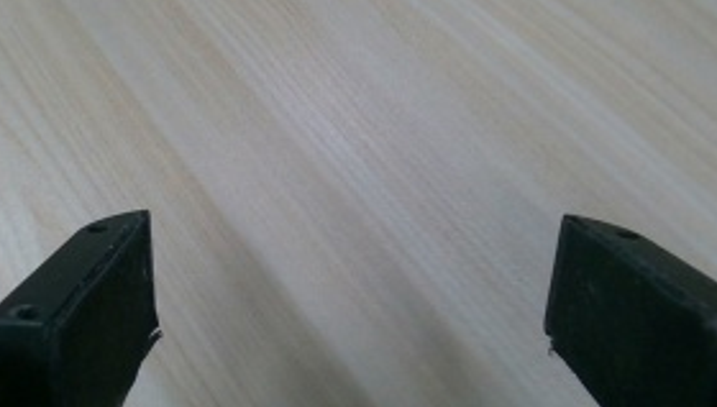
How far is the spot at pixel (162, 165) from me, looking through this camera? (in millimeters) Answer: It's 147 mm away.
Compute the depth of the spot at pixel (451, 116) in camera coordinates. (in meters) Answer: About 0.158 m.
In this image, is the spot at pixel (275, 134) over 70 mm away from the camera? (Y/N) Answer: Y
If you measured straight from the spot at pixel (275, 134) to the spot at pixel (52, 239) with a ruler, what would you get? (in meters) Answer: Just about 0.065 m.
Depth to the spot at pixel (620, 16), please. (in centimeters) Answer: Roughly 17.4 cm from the viewpoint.
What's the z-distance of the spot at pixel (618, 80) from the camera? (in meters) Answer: 0.166 m or so.
